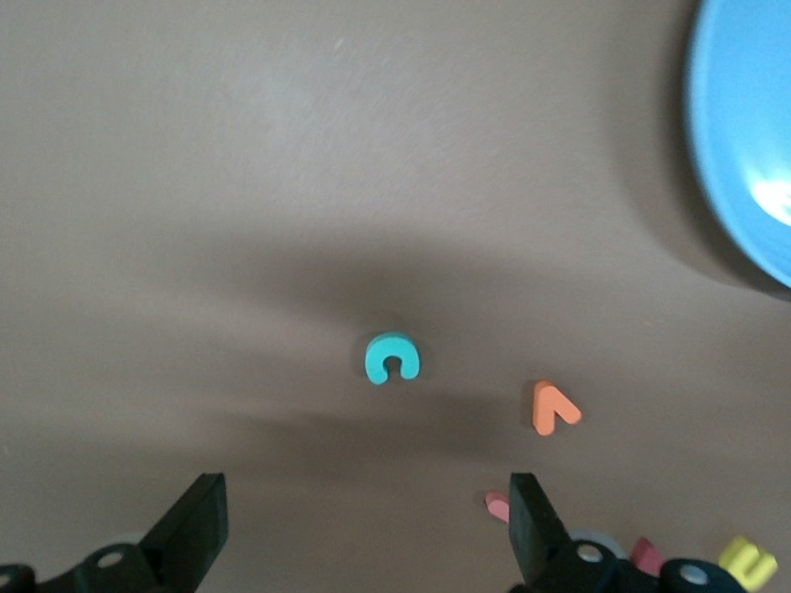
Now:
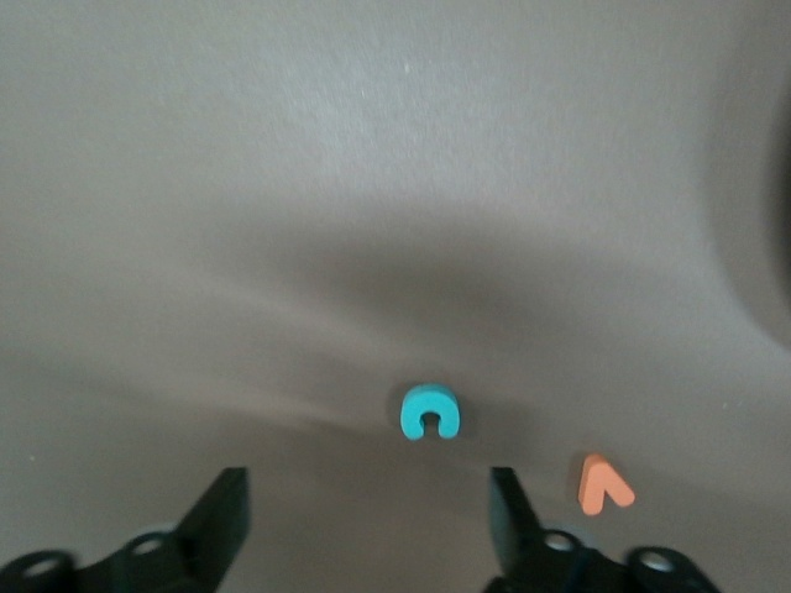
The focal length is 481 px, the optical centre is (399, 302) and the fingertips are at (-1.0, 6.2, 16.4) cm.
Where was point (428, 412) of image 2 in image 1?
[390, 357]
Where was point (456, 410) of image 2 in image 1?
[415, 353]
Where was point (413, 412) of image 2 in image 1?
[376, 358]
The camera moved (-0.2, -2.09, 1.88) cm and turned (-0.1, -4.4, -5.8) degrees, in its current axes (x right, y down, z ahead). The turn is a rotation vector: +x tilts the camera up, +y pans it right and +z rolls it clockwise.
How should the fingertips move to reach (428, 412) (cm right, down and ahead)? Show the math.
Same point in image 1: (390, 357)
Lens distortion: small
Corrected for the turn = (390, 357) rotated by (0.1, 4.4, 5.8) degrees = (421, 357)
Parallax in y = 357 - 412 = -55 px
Pixels from centre = 357 - 302 = 55 px
Depth = (focal length * move down - pixels from centre * move ahead) / parallax = (481 * (-2.09) - 55 * 1.88) / (-55) = (-1005.29 - 103.4) / (-55) = -1108.69 / (-55) = 20.2 cm
Right of the camera = (x - centre x) * depth / focal length = (428 - 399) * 20.2 / 481 = 1.2 cm
Down from the camera = (y - centre y) * depth / focal length = (412 - 302) * 20.2 / 481 = 4.6 cm
Offset = (right, down, depth) - fingertips = (1.2, 4.6, 20.2) - (-1.0, 6.2, 16.4) = (2.2, -1.6, 3.8) cm
Between the fingers? no
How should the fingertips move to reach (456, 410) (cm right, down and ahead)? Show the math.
Same point in image 1: (415, 353)
Lens distortion: small
Corrected for the turn = (415, 353) rotated by (0.1, 4.4, 5.8) degrees = (447, 356)
Parallax in y = 356 - 410 = -54 px
Pixels from centre = 356 - 302 = 54 px
Depth = (focal length * move down - pixels from centre * move ahead) / parallax = (481 * (-2.09) - 54 * 1.88) / (-54) = (-1005.29 - 101.52) / (-54) = -1106.81 / (-54) = 20.5 cm
Right of the camera = (x - centre x) * depth / focal length = (456 - 399) * 20.5 / 481 = 2.4 cm
Down from the camera = (y - centre y) * depth / focal length = (410 - 302) * 20.5 / 481 = 4.6 cm
Offset = (right, down, depth) - fingertips = (2.4, 4.6, 20.5) - (-1.0, 6.2, 16.4) = (3.4, -1.6, 4.1) cm
Between the fingers? no
